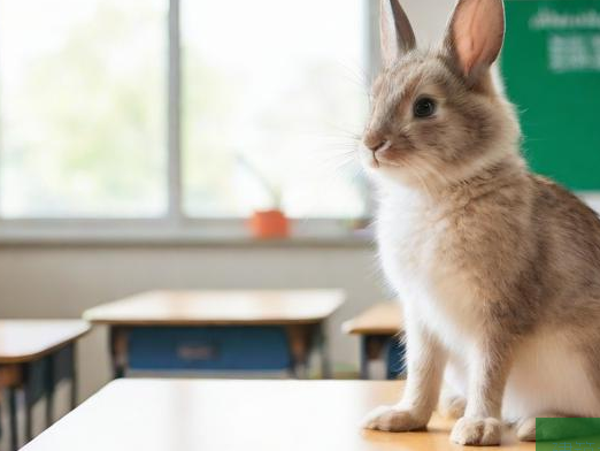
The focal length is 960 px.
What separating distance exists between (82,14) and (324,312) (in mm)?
2452

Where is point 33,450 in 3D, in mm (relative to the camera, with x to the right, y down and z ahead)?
(-314, 265, 1148)

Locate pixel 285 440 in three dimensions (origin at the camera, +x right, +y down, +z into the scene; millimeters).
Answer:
(-18, 264, 1191)

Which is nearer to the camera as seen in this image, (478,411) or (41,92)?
(478,411)

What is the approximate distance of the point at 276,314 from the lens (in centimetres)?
310

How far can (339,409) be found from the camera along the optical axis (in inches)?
54.5

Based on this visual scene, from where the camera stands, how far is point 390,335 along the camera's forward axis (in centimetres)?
280

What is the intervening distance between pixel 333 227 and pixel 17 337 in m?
2.26

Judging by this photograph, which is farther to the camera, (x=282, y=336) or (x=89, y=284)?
(x=89, y=284)

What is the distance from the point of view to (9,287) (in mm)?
4765

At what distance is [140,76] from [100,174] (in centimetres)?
54

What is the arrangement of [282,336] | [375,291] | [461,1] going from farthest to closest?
[375,291]
[282,336]
[461,1]

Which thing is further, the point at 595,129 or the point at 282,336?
the point at 595,129

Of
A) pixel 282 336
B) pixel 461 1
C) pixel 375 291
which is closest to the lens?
pixel 461 1

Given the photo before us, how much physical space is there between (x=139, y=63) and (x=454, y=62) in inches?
150

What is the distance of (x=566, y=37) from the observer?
4740mm

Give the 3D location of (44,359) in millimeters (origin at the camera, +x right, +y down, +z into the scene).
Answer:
(-695, 364, 2637)

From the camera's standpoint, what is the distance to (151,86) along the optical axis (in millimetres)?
4811

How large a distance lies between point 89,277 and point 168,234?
1.44 ft

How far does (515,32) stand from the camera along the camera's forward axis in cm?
475

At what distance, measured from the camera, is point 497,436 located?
3.68 feet

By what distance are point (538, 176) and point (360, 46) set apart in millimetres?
3587

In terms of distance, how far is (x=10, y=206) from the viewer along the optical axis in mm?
4913
